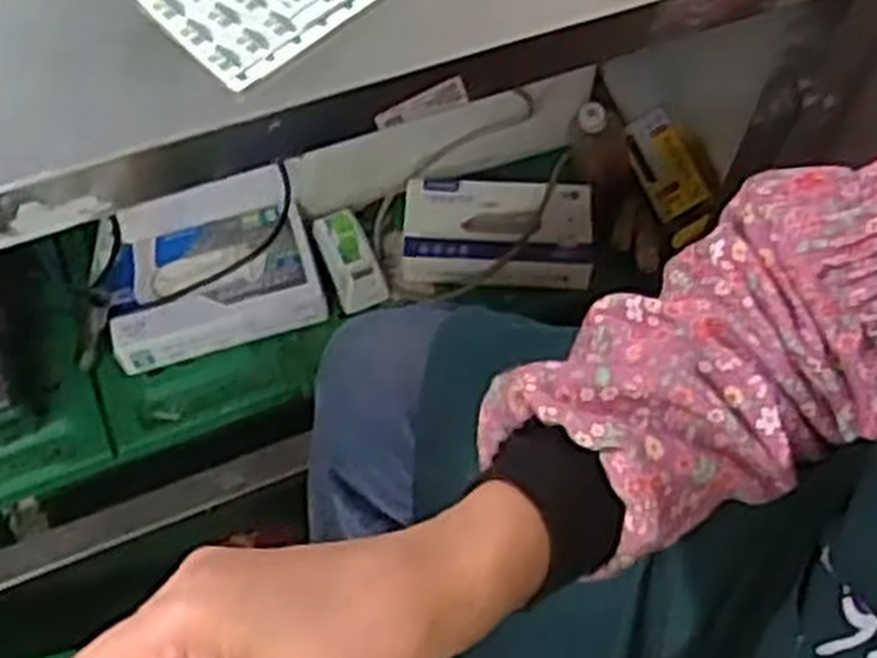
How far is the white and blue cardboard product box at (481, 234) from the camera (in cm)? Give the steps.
Endpoints: (400, 235), (592, 239)
Real size ≈ 22.2 cm
Size in pixels = √((592 - 400)² + (239 - 235)²) = 192 px
Focal length ≈ 1060 px
Distance from the camera = focal length · real size / size in pixels = 1060 · 22.2 / 192 = 122.6 cm
